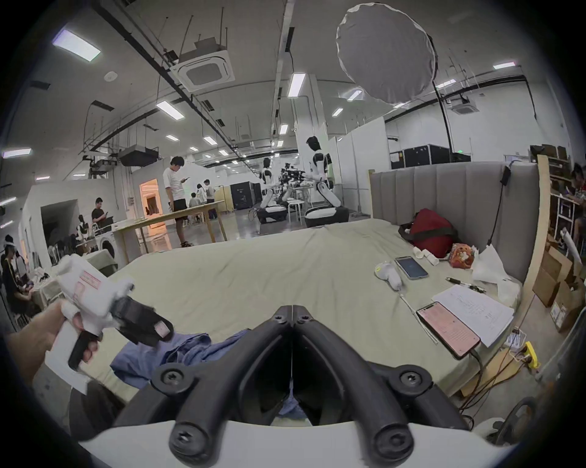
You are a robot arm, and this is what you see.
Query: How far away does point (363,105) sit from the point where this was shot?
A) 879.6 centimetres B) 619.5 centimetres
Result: B
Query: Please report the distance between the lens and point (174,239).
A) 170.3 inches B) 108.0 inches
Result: A
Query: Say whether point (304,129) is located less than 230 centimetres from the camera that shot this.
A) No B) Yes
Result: A
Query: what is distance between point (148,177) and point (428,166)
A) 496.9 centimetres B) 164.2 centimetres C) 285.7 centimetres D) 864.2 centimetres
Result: D
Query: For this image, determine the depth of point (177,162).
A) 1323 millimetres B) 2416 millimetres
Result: B
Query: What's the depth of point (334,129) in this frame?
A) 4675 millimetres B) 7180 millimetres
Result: B
